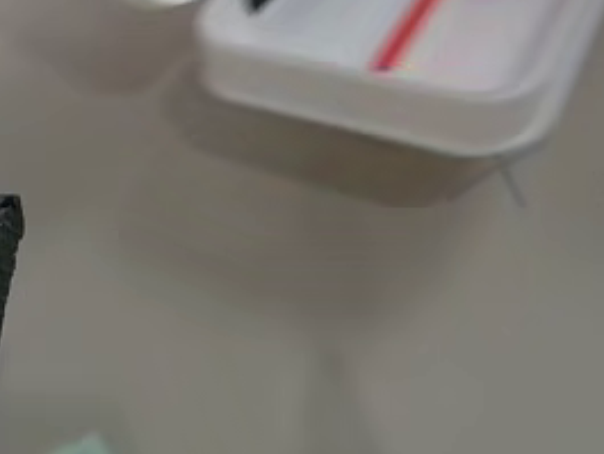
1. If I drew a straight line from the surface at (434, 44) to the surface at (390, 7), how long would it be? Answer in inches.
~0.8 inches.
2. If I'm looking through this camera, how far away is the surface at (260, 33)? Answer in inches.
~9.2 inches.
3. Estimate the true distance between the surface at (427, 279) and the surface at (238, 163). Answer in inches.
~2.2 inches.
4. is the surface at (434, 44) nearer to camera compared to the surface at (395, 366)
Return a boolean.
False
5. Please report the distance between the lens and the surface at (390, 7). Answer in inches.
~9.7 inches.
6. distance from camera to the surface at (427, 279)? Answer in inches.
~7.8 inches.
